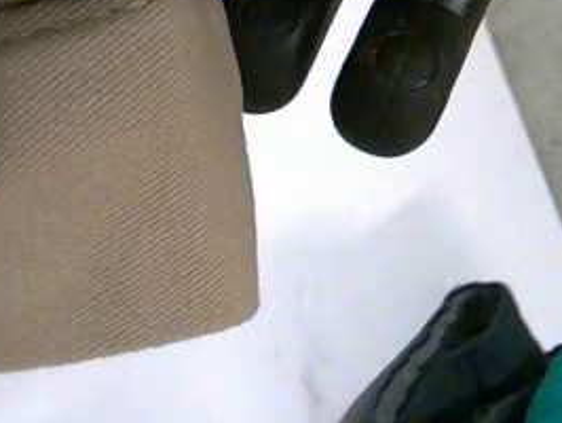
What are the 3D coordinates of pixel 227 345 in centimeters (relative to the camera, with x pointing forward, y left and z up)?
(34.4, 2.3, -5.4)

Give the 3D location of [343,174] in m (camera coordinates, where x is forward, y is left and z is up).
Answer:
(0.447, -0.031, 0.020)

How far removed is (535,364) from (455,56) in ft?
1.205

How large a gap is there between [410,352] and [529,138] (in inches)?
12.00

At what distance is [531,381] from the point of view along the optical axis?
1.461 ft

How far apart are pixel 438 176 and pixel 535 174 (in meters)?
0.179

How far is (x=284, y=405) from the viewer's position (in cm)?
36.5

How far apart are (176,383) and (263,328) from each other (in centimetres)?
6.0

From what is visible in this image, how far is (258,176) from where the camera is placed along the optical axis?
1.271 ft

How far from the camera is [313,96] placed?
44.1 cm

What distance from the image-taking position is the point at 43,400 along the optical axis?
26.7 centimetres

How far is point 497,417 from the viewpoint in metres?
0.392

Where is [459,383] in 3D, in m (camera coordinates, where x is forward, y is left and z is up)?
(0.431, -0.083, -0.082)

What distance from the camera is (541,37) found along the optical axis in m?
0.672

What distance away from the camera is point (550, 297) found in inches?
25.43

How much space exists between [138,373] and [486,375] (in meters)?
0.205

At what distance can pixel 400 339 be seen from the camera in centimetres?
45.5
